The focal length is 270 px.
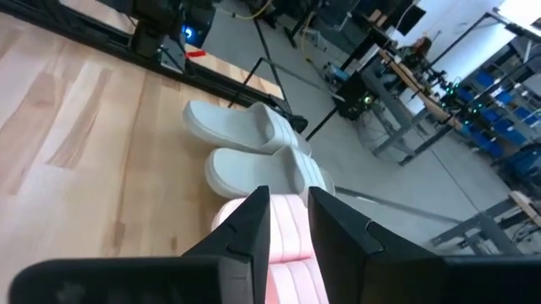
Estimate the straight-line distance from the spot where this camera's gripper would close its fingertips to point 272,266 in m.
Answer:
0.227

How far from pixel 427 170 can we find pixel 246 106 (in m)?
4.134

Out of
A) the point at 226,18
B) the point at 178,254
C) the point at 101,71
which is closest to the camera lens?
the point at 178,254

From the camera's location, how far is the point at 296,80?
137.39 inches

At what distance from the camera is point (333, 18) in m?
4.387

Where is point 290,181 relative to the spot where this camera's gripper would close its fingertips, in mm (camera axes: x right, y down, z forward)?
(23, 31, 326)

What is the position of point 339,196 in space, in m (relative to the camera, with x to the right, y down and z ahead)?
(0.581, 0.385, 2.278)

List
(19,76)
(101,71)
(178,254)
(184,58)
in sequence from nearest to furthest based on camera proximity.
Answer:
(178,254)
(19,76)
(101,71)
(184,58)

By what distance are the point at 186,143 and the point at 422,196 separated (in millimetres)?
3472

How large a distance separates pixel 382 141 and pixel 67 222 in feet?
11.697

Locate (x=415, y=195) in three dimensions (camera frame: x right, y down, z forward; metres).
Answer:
(1.701, 0.532, 3.187)

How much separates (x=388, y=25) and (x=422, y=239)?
279.1cm

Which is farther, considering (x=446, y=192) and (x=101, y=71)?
(x=446, y=192)

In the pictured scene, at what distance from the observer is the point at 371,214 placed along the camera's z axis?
237.3cm

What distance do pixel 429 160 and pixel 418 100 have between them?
159.4 cm

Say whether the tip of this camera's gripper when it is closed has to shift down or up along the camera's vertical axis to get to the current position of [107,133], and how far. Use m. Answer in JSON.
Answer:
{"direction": "up", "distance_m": 0.043}

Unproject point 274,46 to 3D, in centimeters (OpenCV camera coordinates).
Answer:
(7.4, -145.3, 388.9)

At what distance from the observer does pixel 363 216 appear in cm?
7.8

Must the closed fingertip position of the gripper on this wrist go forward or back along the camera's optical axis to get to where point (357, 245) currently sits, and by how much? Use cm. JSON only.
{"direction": "back", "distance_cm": 4.7}

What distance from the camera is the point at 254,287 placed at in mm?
68

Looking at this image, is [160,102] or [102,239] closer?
[102,239]

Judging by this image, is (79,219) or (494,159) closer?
(79,219)

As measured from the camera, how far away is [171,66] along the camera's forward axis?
1.873 ft

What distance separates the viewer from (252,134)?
48.1 centimetres

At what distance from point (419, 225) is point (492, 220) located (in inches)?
23.36

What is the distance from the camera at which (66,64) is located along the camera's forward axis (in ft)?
1.462

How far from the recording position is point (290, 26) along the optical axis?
4.543 meters
